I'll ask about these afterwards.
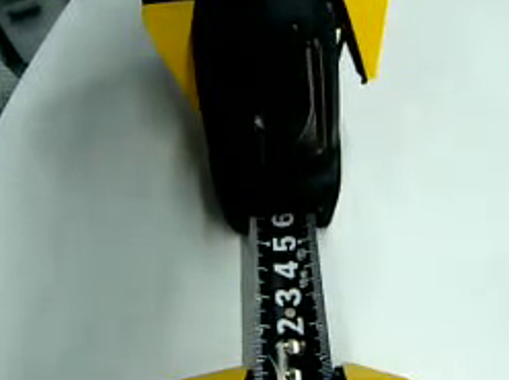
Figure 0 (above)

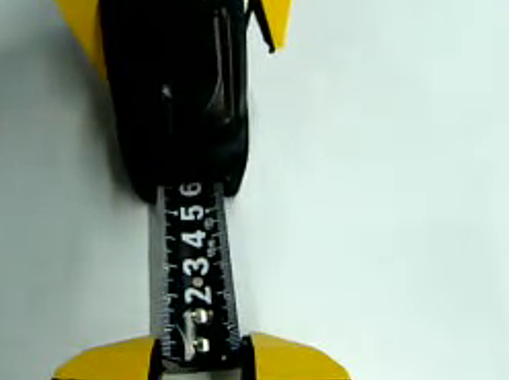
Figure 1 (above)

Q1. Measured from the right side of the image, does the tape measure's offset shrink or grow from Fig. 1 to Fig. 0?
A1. Shrink.

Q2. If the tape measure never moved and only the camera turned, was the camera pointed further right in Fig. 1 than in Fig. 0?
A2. Yes.

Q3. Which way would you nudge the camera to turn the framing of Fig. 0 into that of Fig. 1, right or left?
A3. Right.

